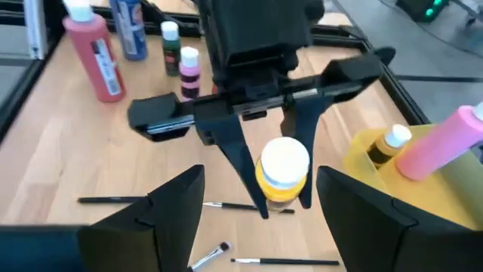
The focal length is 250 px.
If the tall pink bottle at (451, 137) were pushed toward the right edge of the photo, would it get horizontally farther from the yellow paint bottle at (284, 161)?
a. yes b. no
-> a
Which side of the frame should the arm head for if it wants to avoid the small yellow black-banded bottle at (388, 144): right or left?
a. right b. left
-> b
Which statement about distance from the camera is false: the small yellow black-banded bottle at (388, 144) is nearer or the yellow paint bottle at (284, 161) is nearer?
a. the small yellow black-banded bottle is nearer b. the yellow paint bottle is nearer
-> a
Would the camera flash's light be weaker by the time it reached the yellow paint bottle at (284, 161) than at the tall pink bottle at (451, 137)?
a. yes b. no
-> b
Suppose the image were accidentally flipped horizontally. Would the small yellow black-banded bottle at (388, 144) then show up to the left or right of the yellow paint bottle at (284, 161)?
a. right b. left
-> b
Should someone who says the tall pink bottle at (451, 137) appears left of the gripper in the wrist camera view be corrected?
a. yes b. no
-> a
